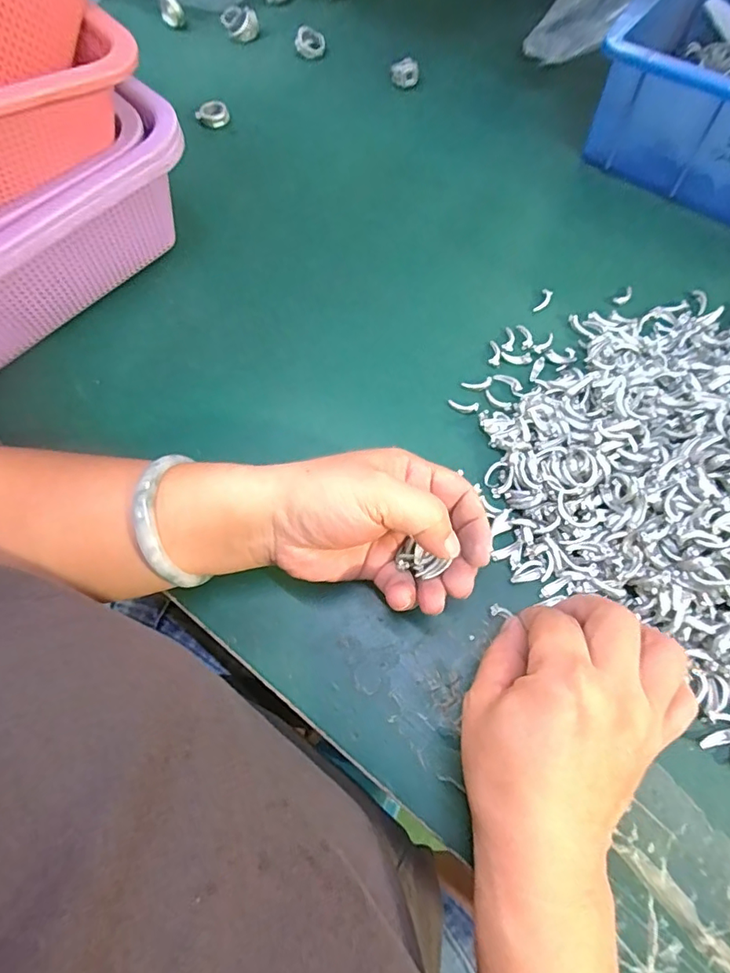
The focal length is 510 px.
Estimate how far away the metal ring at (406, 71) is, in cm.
46.8
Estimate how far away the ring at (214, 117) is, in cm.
45.6
